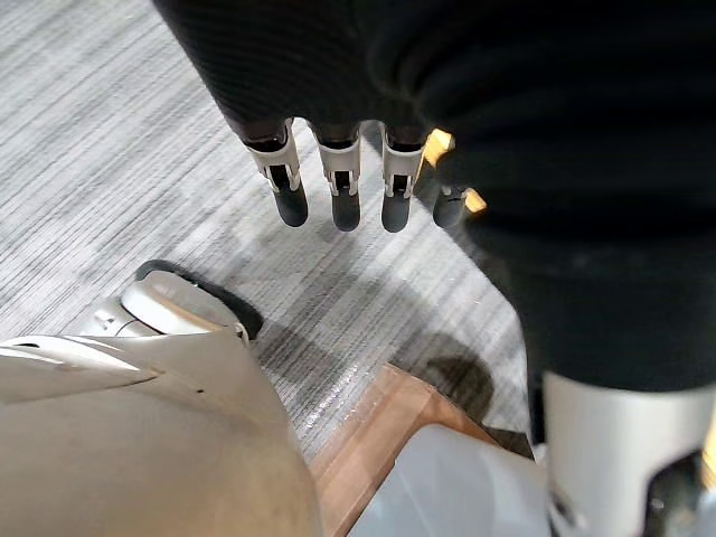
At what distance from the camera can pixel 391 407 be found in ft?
1.541

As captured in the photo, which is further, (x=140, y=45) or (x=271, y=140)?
(x=140, y=45)

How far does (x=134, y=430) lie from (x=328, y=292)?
438 mm

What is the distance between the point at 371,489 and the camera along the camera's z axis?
0.405 m

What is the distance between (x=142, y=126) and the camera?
1.584 feet

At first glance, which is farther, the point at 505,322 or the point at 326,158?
the point at 505,322

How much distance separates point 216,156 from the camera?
1.661 feet

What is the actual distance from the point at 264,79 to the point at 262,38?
12 mm

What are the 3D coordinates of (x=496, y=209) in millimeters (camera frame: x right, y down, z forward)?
(24, -13, 62)

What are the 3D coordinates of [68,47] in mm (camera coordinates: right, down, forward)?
(-422, -330, 461)

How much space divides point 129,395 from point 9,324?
1.604ft

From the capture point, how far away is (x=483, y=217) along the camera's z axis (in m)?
0.065

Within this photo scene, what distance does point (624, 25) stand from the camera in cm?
4.0

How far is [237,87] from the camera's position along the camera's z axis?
7.8 centimetres

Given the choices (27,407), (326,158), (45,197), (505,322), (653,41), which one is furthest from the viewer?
(505,322)

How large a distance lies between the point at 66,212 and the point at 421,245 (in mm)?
524

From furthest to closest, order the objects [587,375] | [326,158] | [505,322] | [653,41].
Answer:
[505,322] > [326,158] > [587,375] > [653,41]

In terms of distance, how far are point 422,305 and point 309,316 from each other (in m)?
0.198

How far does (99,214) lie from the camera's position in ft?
1.529

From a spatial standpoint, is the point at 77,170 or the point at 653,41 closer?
the point at 653,41

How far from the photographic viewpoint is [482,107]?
0.177ft

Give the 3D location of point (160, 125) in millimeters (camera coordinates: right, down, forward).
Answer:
(-304, -228, 489)

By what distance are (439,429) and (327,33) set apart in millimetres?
413
